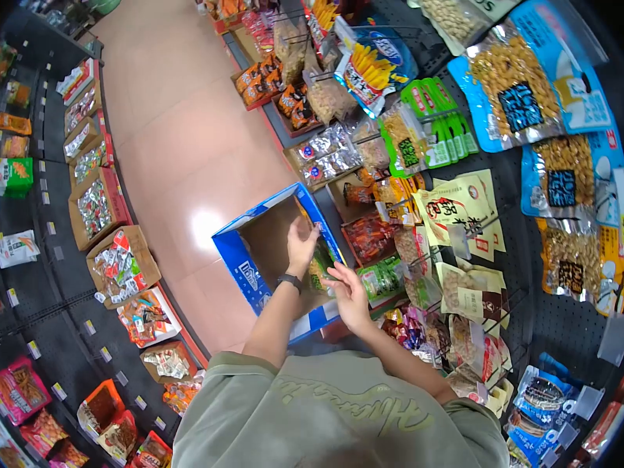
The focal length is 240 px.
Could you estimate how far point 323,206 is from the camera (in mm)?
1064

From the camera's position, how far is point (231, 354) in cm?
30.7

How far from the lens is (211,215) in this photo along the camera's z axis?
1.225 metres

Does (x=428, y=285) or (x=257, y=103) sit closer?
(x=428, y=285)

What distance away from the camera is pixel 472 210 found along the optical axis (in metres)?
0.409

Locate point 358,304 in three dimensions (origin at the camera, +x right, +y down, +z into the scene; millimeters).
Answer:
(79, 118, 388)

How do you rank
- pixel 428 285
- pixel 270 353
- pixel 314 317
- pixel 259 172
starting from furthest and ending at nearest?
pixel 259 172 > pixel 428 285 > pixel 314 317 > pixel 270 353

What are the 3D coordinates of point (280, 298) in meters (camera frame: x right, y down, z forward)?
(-0.057, 0.119, 0.428)

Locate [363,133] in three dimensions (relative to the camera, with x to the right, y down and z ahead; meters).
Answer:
(0.171, -0.329, 0.726)

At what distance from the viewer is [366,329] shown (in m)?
0.373

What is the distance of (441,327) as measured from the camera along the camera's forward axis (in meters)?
0.761

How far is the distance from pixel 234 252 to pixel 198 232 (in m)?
0.866

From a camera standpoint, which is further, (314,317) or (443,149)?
(314,317)

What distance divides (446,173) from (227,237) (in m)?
0.607

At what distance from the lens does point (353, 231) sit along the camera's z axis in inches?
39.89

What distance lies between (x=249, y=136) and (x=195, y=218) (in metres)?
0.565

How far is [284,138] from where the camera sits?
3.354 ft

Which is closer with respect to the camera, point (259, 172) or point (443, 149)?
point (443, 149)

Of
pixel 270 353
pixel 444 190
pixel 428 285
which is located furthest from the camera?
pixel 428 285

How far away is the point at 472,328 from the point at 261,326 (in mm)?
409

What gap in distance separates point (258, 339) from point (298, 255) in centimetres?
19.6

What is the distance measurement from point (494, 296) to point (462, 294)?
95mm

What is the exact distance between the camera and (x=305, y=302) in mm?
738
